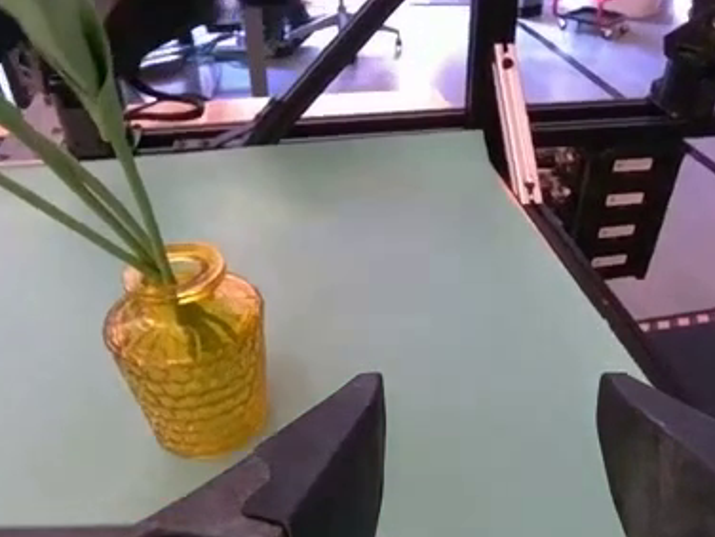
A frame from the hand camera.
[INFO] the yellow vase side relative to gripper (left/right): left
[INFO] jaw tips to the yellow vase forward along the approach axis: 16 centimeters
